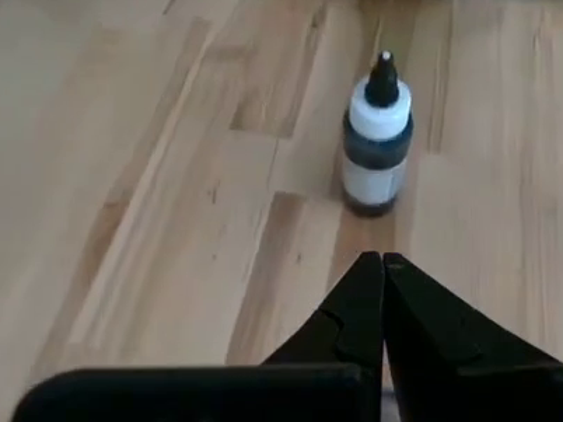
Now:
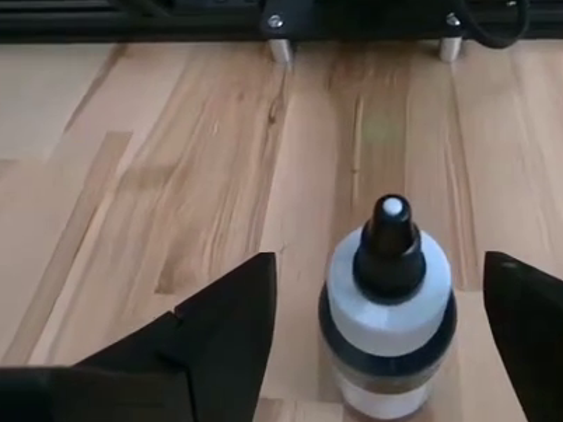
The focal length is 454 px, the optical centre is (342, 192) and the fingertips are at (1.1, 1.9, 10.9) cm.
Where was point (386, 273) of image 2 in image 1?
[380, 86]
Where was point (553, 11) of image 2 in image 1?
out of view
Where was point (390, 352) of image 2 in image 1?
[378, 136]
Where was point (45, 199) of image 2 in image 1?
[153, 60]
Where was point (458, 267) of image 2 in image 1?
[428, 139]
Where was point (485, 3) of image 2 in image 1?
out of view
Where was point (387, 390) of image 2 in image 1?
[374, 165]
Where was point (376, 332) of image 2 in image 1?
[372, 123]
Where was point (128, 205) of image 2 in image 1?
[211, 70]
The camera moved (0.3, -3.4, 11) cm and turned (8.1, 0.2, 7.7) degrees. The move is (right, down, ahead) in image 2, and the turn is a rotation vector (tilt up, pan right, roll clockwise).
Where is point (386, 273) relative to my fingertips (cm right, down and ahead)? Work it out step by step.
In image 1: (380, 86)
Lens distortion: small
Without the rotation = (380, 86) rotated by (-8.1, -0.2, -7.7) degrees = (368, 148)
Shift in y = 148 − 273 = -125 px
Pixels from centre = 148 − 192 = -44 px
Depth = (focal length × move down − pixels from centre × move ahead) ÷ shift = (454 × (-3.4) − (-44) × 11) ÷ (-125) = (-1543.6 − (-484)) ÷ (-125) = -1059.6 ÷ (-125) = 8.5 cm
Right of the camera = (x − centre x) × depth ÷ focal length = (386 − 342) × 8.5 ÷ 454 = 0.8 cm
Down from the camera = (y − centre y) × depth ÷ focal length = (273 − 192) × 8.5 ÷ 454 = 1.5 cm
Offset = (right, down, depth) − fingertips = (0.8, 1.5, 8.5) − (1.1, 1.9, 10.9) = (-0.3, -0.4, -2.4) cm
Between the fingers? maybe
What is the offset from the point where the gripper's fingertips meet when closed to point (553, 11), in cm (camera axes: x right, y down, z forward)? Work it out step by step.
In image 1: out of view, so can't triangulate
Depth by eye ≈ 27.9 cm
Right of the camera ≈ 13.1 cm
Down from the camera ≈ -11.2 cm
Offset = (right, down, depth) − fingertips = (13.1, -11.2, 27.9) − (1.1, 1.9, 10.9) = (12.0, -13.1, 17.0) cm
Between the fingers? no
